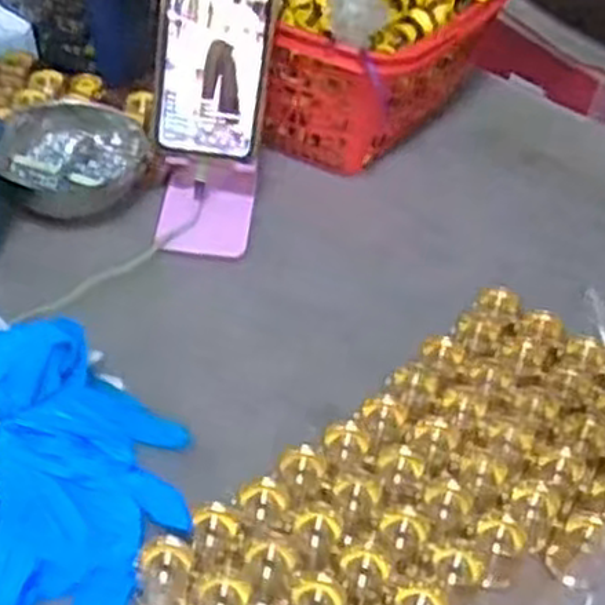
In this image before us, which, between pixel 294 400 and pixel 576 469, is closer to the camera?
pixel 576 469

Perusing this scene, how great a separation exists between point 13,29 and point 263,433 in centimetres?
45.1

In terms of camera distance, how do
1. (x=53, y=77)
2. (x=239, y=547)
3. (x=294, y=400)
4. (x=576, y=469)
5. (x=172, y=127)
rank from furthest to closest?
(x=53, y=77) > (x=172, y=127) > (x=294, y=400) > (x=576, y=469) > (x=239, y=547)

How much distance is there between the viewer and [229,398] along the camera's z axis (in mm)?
604

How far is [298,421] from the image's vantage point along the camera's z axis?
0.60m

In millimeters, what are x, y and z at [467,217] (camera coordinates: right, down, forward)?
(130, -67, 773)

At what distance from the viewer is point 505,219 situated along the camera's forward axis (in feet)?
2.55

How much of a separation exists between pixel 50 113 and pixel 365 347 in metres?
0.28

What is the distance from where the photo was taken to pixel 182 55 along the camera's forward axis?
66.6 cm

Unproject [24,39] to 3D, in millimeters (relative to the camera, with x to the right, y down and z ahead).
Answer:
(-237, -224, 822)

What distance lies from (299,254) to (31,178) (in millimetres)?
201

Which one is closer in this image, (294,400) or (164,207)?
(294,400)

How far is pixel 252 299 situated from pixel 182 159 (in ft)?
0.39

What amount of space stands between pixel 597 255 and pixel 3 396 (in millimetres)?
466

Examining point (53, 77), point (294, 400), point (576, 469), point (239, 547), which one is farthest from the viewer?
point (53, 77)

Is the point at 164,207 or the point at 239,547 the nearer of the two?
the point at 239,547

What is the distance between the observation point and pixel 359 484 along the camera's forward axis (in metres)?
0.52

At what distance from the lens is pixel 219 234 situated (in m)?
0.69

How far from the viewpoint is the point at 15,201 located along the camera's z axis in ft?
2.21

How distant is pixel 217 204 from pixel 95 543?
30.8 cm

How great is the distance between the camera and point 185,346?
2.078 ft

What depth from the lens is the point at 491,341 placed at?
61.0 cm

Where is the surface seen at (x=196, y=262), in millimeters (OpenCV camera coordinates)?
(-75, -28, 678)
